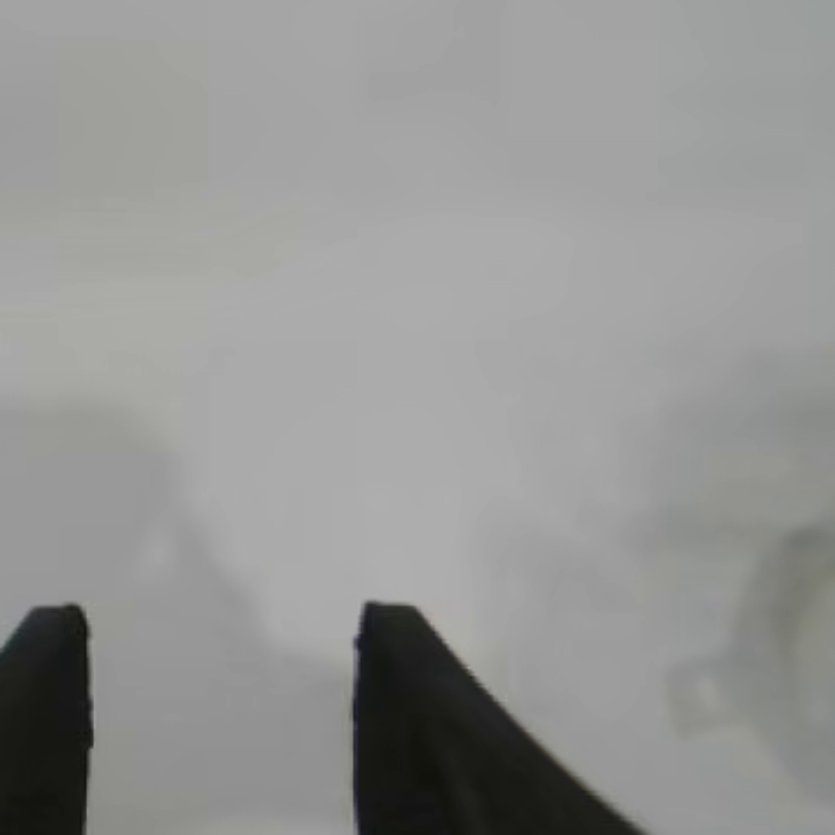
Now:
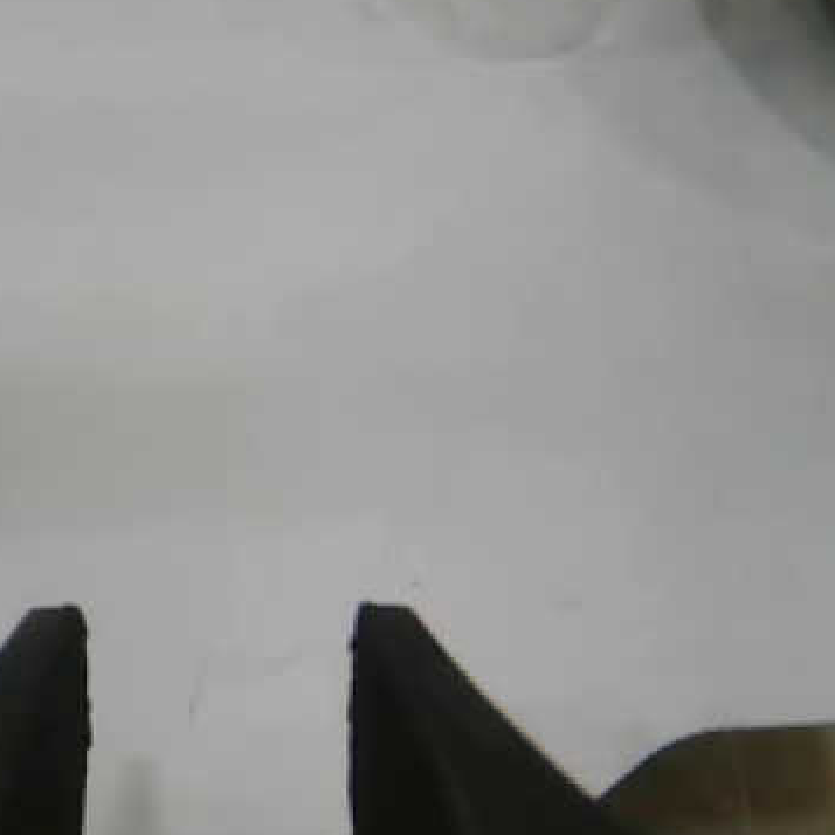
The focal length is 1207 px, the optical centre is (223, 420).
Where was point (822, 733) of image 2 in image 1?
out of view
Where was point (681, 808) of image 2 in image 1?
out of view
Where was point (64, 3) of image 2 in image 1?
[279, 685]
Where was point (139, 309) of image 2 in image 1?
out of view
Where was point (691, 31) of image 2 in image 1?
out of view
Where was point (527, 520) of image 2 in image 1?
out of view
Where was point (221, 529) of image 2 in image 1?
out of view
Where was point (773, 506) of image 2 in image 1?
out of view
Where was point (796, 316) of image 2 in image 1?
out of view
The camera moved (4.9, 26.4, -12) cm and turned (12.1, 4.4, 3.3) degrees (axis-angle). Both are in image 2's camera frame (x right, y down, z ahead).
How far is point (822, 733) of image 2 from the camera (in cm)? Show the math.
Match in image 1: out of view, so can't triangulate
Depth ≈ 32.5 cm
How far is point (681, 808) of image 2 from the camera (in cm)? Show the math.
Match in image 1: out of view, so can't triangulate
Depth ≈ 31.7 cm
